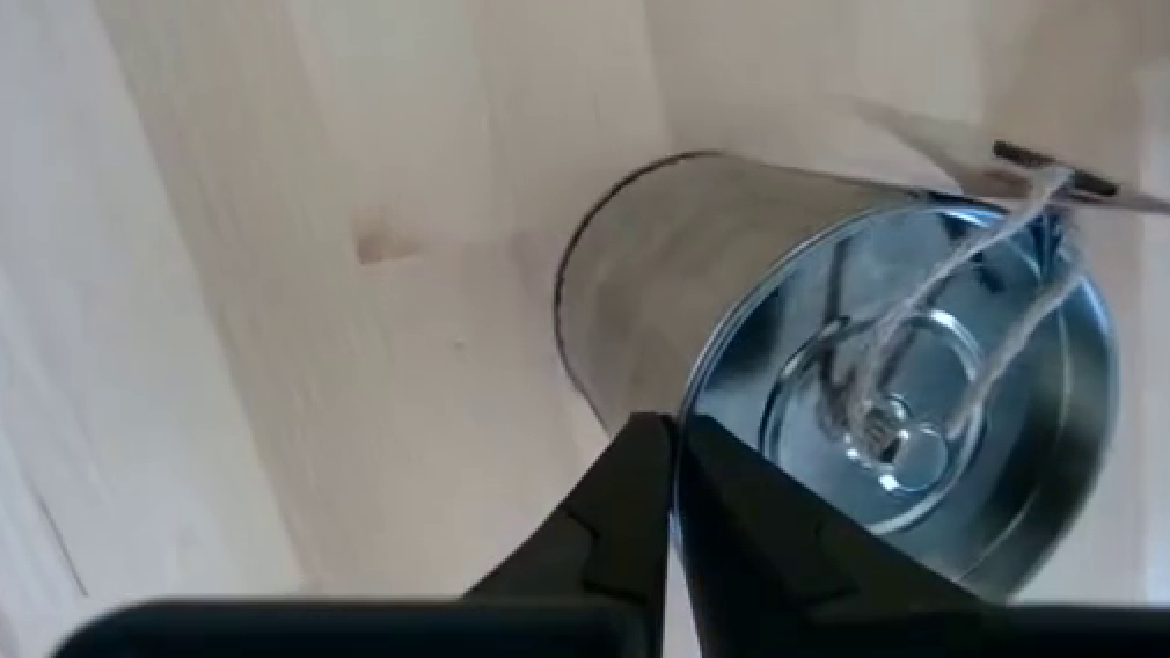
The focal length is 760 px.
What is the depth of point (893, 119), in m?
0.219
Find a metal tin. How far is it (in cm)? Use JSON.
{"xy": [737, 265], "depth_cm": 12.2}
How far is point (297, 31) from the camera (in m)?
0.201
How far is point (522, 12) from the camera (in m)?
0.204
